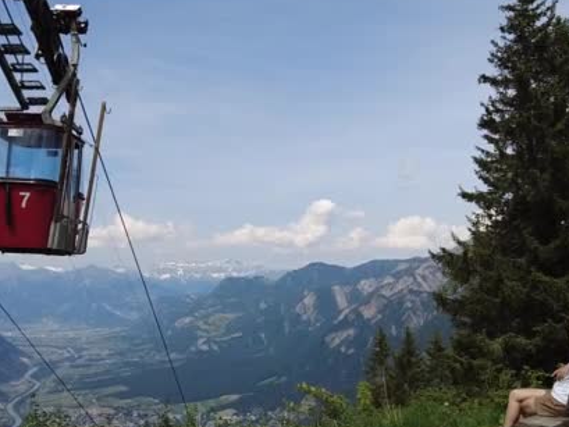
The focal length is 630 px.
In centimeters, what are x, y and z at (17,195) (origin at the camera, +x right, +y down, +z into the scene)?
(-491, -33, 1135)

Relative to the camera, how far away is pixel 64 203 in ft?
38.1

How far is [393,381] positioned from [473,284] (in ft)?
132

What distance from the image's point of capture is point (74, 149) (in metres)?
12.3

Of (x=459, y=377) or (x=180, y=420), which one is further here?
(x=459, y=377)

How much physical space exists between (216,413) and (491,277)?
583 inches

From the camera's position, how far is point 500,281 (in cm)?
2270

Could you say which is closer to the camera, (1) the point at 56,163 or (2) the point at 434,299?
(1) the point at 56,163

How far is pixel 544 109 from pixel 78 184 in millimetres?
17111

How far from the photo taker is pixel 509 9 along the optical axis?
24547 mm

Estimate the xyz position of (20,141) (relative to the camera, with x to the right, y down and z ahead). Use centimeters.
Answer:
(-504, -138, 1179)

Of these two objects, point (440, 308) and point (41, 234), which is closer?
point (41, 234)

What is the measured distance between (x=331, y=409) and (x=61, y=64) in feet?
27.4

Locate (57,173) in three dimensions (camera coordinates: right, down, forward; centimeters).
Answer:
(-425, -76, 1161)

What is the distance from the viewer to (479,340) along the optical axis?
71.3 feet

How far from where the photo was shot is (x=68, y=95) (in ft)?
39.3

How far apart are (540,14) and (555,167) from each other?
615cm

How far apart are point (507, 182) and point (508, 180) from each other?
0.11 m

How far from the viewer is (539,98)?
75.4 feet

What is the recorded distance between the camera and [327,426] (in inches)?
407

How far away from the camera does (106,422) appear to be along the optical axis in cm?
1248
